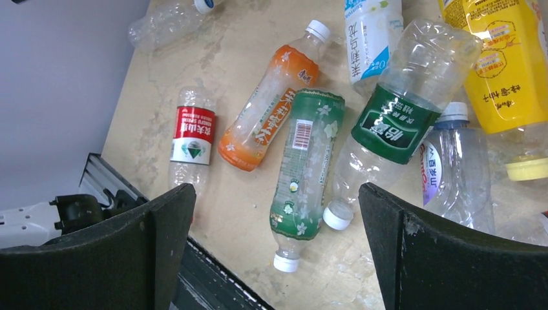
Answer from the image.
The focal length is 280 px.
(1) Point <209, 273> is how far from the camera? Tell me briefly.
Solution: I'd estimate 45.4 cm.
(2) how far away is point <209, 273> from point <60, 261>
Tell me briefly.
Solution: The distance is about 43.5 cm.
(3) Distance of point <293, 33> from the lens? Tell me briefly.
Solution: Roughly 42.2 cm from the viewpoint.
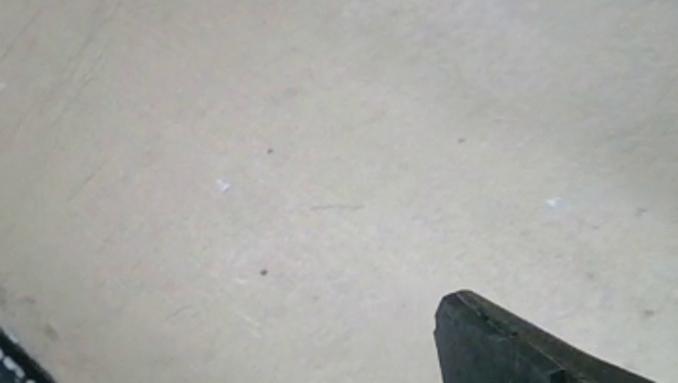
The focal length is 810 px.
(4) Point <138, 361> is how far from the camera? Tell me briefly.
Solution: I'd estimate 34.3 cm.
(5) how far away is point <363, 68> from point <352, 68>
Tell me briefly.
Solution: The distance is about 0.4 cm.
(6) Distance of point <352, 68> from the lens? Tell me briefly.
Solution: Roughly 29.8 cm from the viewpoint.
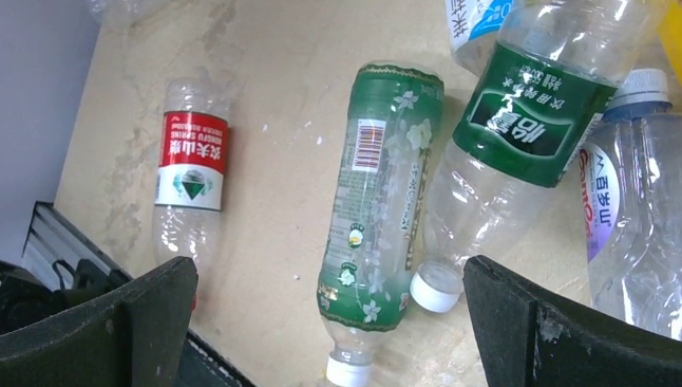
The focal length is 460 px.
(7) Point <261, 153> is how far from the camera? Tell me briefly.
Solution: I'd estimate 44.6 cm.
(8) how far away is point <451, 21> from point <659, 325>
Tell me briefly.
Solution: The distance is about 20.4 cm.
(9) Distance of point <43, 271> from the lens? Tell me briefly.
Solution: Roughly 68.5 cm from the viewpoint.
